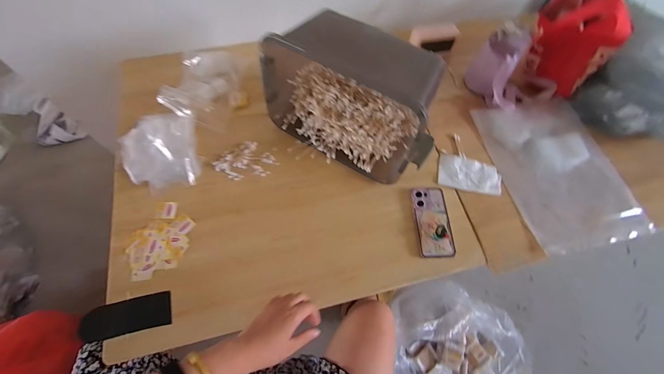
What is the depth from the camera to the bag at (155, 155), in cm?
70.0
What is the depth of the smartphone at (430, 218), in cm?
65.6
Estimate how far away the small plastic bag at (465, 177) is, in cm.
72.1
